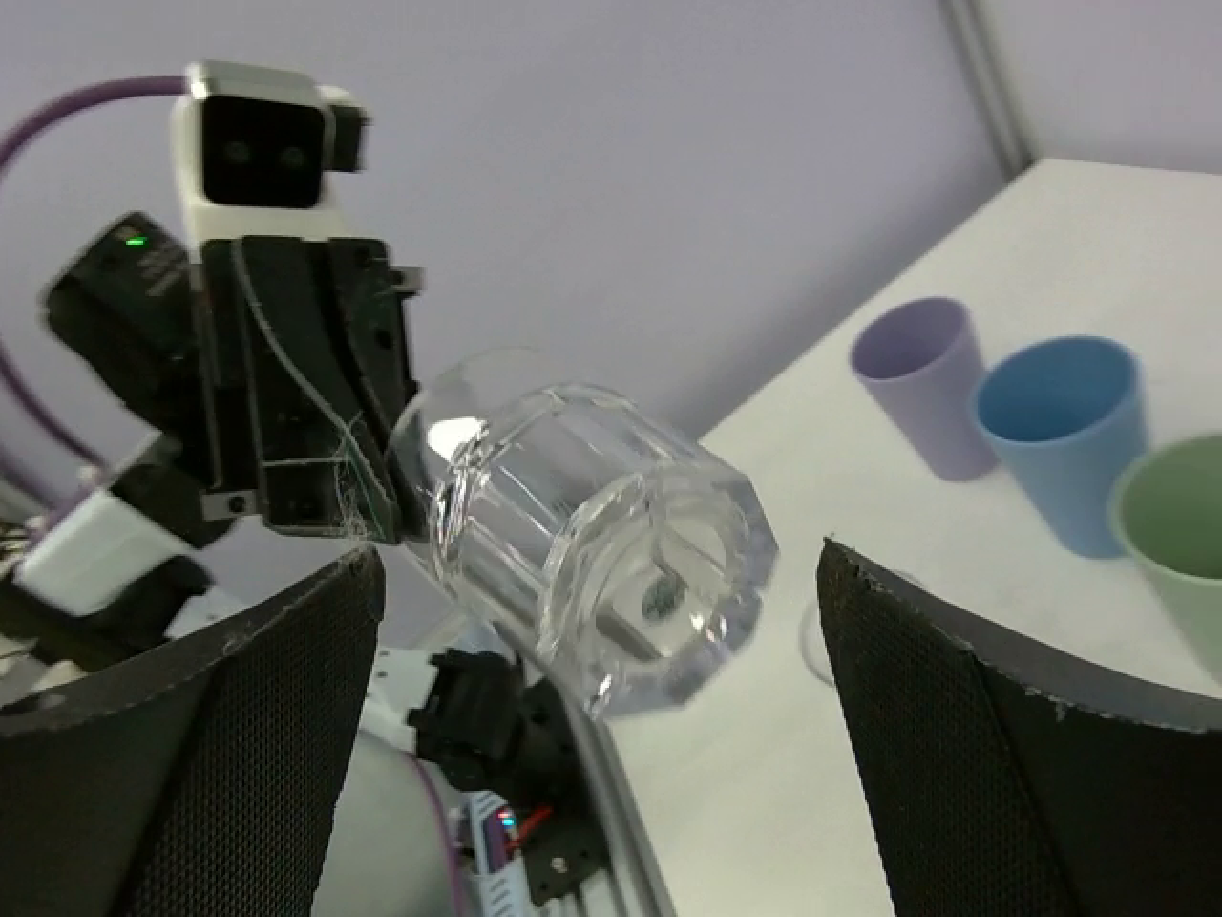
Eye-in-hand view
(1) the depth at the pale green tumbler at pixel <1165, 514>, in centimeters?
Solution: It's 36.9 cm away.
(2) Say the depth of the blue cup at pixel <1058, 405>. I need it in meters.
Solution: Around 0.469 m.
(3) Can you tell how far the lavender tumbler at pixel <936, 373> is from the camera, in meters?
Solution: The lavender tumbler at pixel <936, 373> sits about 0.500 m away.
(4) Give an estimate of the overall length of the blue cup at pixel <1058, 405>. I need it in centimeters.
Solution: It comes to about 13.8 cm.
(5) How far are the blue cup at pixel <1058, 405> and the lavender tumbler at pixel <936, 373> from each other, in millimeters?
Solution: roughly 75 mm
